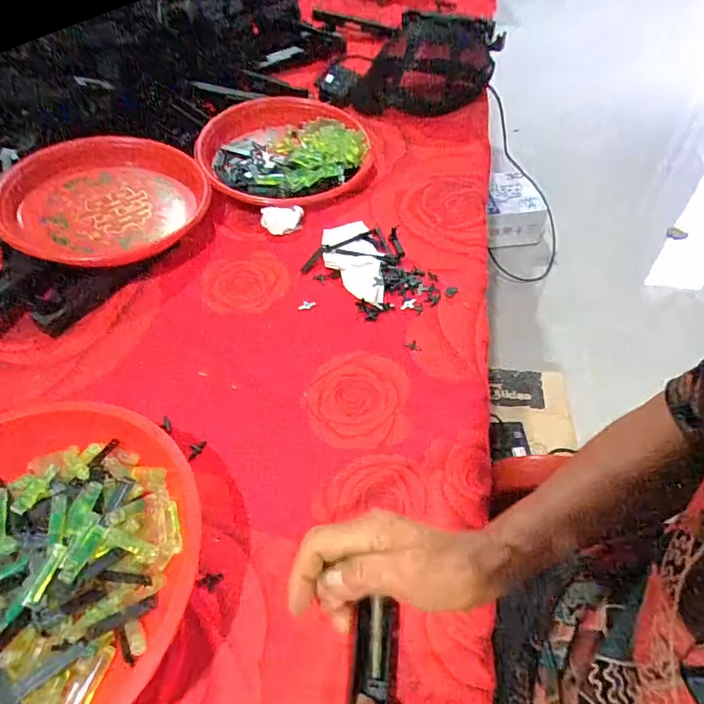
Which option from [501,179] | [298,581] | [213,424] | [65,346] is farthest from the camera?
[501,179]

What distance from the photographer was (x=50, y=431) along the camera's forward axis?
39.8cm

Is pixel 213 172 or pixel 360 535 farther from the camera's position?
pixel 213 172

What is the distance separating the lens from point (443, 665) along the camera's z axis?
33.6 centimetres

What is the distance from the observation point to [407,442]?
440mm

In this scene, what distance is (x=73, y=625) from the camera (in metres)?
0.33

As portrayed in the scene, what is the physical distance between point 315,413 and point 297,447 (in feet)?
0.13

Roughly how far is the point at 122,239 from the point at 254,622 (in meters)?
0.48

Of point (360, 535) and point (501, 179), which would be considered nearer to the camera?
point (360, 535)

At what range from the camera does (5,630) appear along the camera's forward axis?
0.32 m

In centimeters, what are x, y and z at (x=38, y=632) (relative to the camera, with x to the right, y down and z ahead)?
(-20.8, 18.6, 32.2)

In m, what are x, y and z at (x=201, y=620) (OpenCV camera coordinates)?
(-0.109, 0.193, 0.354)

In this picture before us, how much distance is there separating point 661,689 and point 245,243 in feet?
1.89

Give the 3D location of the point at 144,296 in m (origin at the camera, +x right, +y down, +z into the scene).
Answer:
(-0.246, -0.066, 0.574)

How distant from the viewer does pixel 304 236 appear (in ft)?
2.12

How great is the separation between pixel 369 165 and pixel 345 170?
0.04m

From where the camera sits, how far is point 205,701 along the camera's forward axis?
31.3 cm

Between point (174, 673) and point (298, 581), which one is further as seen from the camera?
point (174, 673)

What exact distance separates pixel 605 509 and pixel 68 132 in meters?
0.95

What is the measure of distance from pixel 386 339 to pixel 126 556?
12.15 inches

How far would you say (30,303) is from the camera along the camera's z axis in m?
0.56

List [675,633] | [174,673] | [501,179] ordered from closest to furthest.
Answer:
[675,633]
[174,673]
[501,179]

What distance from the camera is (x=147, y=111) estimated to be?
82.4 cm
